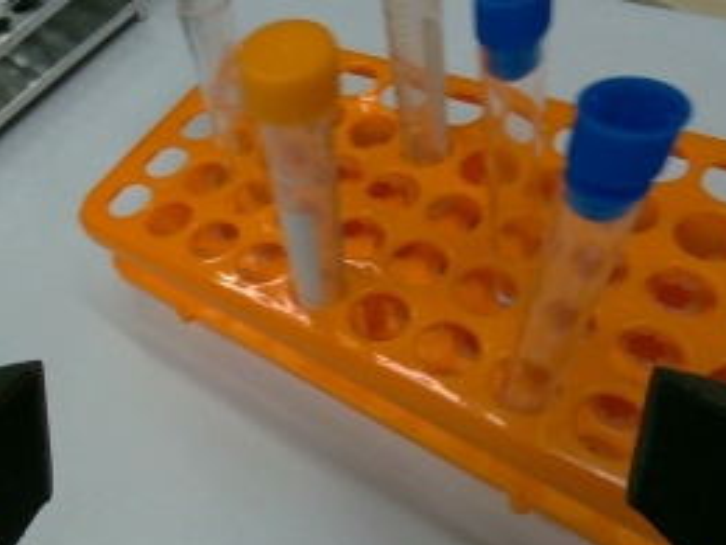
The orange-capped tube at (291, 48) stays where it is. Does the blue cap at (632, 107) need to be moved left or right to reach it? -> left
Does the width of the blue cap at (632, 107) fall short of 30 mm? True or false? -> true
